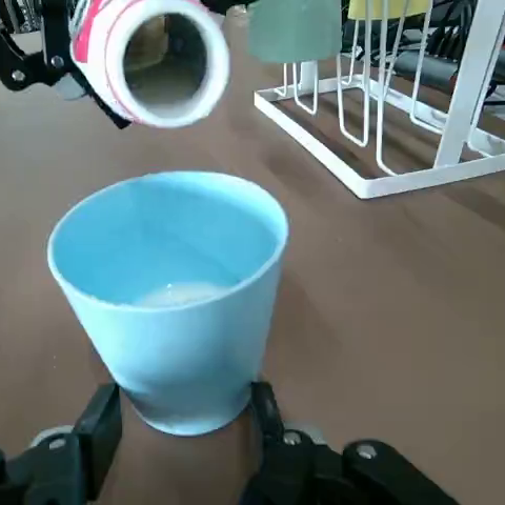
how far is the blue ceramic cup located at column 169, row 285 in front of gripper along the direction its pointing
(in inches) Roughly is fine.
Answer: 1 in
